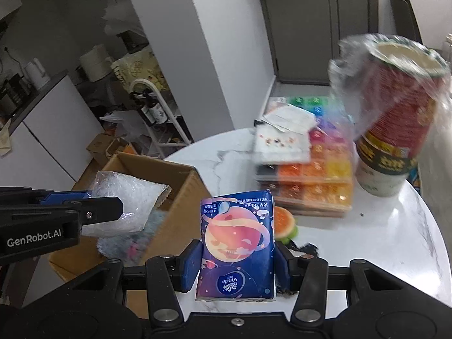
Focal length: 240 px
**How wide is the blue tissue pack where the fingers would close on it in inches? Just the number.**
1.6

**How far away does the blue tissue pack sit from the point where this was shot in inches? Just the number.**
5.6

